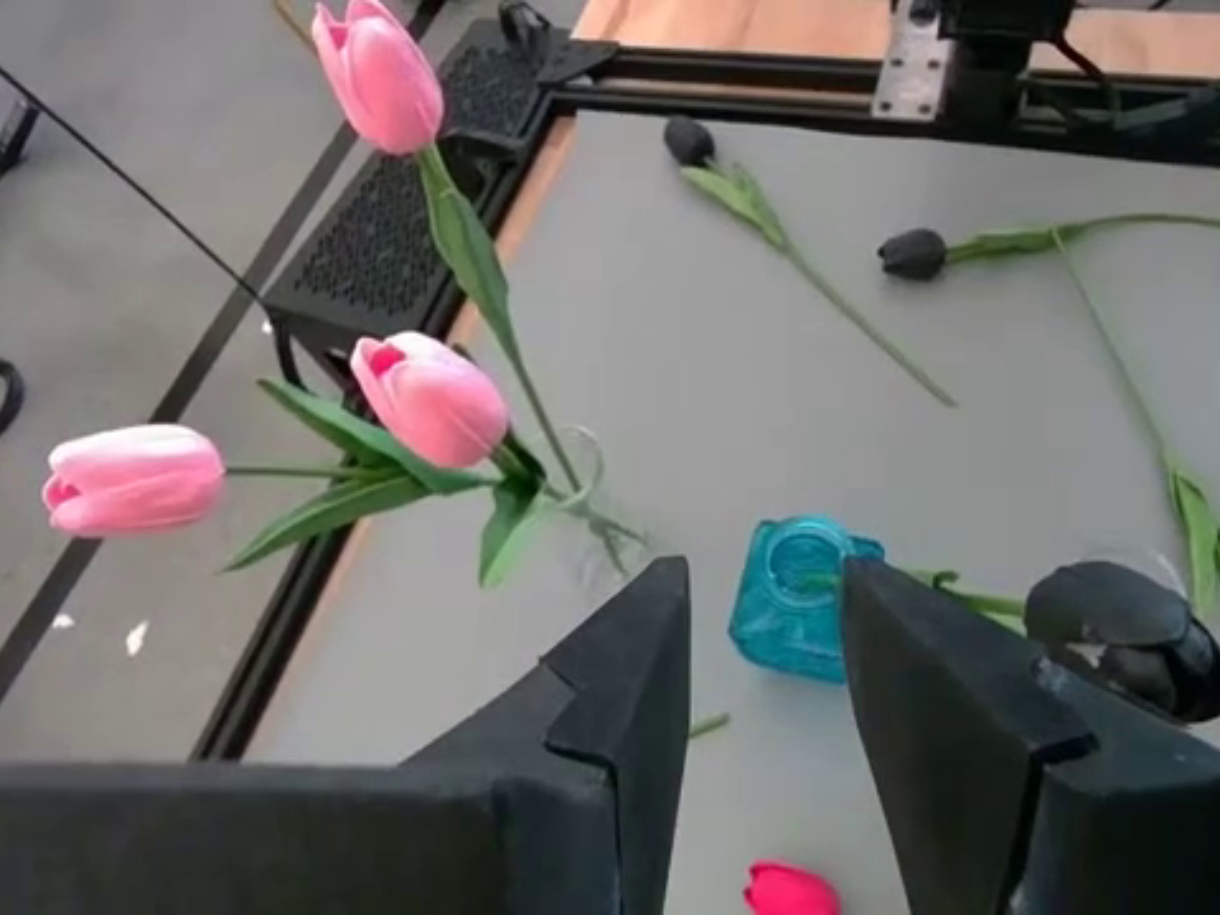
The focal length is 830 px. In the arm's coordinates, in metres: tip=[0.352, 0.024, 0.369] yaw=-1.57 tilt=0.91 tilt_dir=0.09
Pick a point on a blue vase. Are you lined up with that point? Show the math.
Blue vase: at (781, 623)
Where the gripper would land if it went straight down: (792, 878)
Offset right in the picture ≈ 0.002 m
Offset up in the picture ≈ 0.098 m
Picture right, in the arm's axes = (cos(yaw), sin(yaw)) = (cos(-1.57), sin(-1.57)) = (0.001, -1.000)
Picture up, in the arm's axes = (-sin(yaw), cos(yaw)) = (1.000, 0.001)
Move = offset right * picture right + offset up * picture up = 0.002 * (0.001, -1.000) + 0.098 * (1.000, 0.001) = (0.098, -0.002) m
New position = tip + move = (0.352, 0.024) + (0.098, -0.002) = (0.450, 0.022) m
Length of the move = sqrt(0.098^2 + (-0.002)^2) = 0.098 m
Lined up (within 0.02 m)? 0.098 >= 0.02, so no
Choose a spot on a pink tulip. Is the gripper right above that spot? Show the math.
Pink tulip: at (138, 474)
Where the gripper would land if it went straight down: (792, 878)
Offset right in the picture ≈ -0.181 m
Offset up in the picture ≈ 0.081 m
Picture right, in the arm's axes = (cos(yaw), sin(yaw)) = (cos(-1.57), sin(-1.57)) = (0.001, -1.000)
Picture up, in the arm's axes = (-sin(yaw), cos(yaw)) = (1.000, 0.001)
Move = offset right * picture right + offset up * picture up = -0.181 * (0.001, -1.000) + 0.081 * (1.000, 0.001) = (0.081, 0.181) m
New position = tip + move = (0.352, 0.024) + (0.081, 0.181) = (0.433, 0.205) m
Length of the move = sqrt(0.081^2 + 0.181^2) = 0.198 m
Lined up (within 0.02 m)? 0.198 >= 0.02, so no
